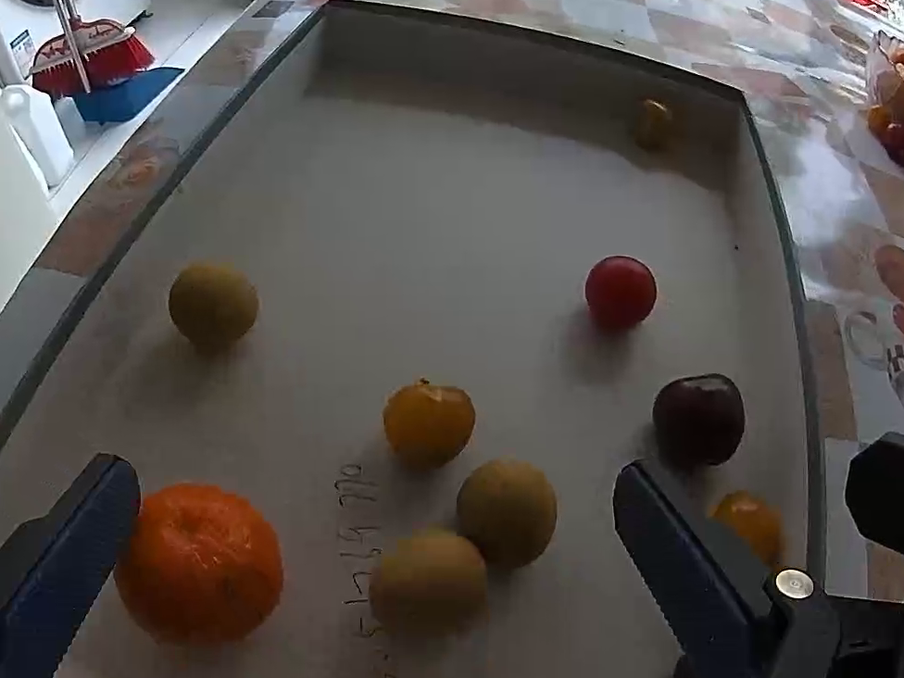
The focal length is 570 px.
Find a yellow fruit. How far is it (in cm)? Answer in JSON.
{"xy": [426, 420], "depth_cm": 13.4}
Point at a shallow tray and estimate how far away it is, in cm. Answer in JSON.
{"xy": [416, 186], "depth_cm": 21.3}
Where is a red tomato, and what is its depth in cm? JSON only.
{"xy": [622, 286], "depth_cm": 15.9}
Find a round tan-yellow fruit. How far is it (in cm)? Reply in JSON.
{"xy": [504, 504], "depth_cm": 11.9}
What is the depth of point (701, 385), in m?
0.137
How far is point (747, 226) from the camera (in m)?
0.191
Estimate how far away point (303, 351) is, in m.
0.170
